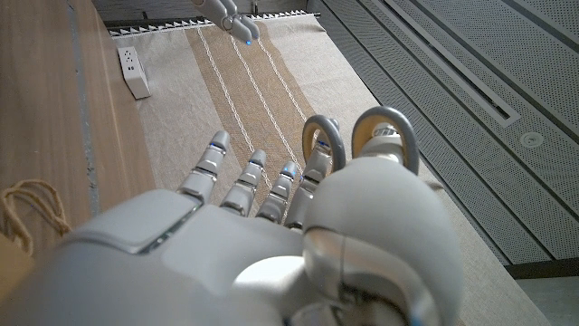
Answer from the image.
### Measure how far the surface at x=350, y=95 and the surface at x=248, y=138 are from each other.
44.7 cm

### Measure how far the surface at x=160, y=23 and the surface at x=400, y=74 are from each other.
142.0 cm

### Measure how far the surface at x=509, y=88 and the surface at x=417, y=28 are from each other.
58.5 cm

### The surface at x=509, y=88 nearer to the lens than the surface at x=160, y=23?
No

### Which of the surface at x=417, y=28 and the surface at x=350, y=95 is the camera farther from?
The surface at x=417, y=28

### Tell me which of the surface at x=130, y=37 and the surface at x=400, y=74 is more distant from the lens.
The surface at x=400, y=74

### What's the distance to the surface at x=248, y=138 from the camera position?
64.0 cm

